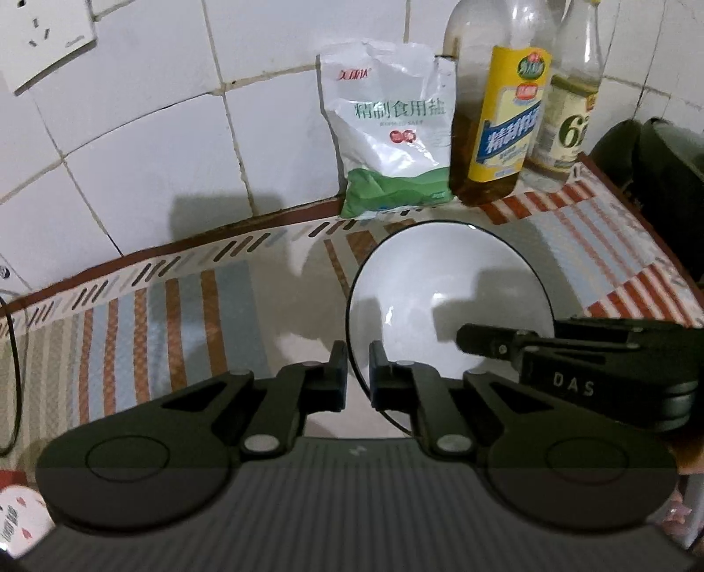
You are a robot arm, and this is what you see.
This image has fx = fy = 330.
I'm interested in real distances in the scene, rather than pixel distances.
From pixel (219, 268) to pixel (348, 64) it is 0.197 m.
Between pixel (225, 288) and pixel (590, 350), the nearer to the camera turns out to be pixel (590, 350).
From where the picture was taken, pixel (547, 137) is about 0.275 m away.
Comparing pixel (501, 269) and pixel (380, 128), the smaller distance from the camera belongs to pixel (501, 269).
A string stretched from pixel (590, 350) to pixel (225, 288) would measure 0.251 m.
